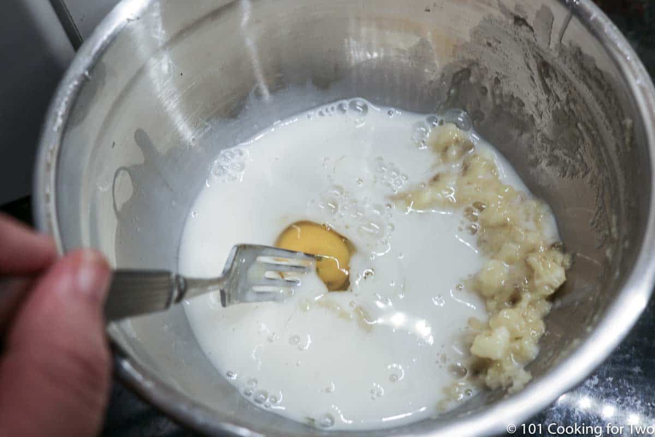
How wide is the mashed banana near (505, 255) from the gripper's point of view?
Answer:
0.051 metres.
how long is the raw egg yolk near (321, 248)
Answer:
0.039 metres.
For the fork handle near (142, 292), is its width over 0.03 metres? Reply YES or NO.
Answer:
NO.
Sanity check: how long is the mashed banana near (505, 255) really?
Answer:
0.131 metres.
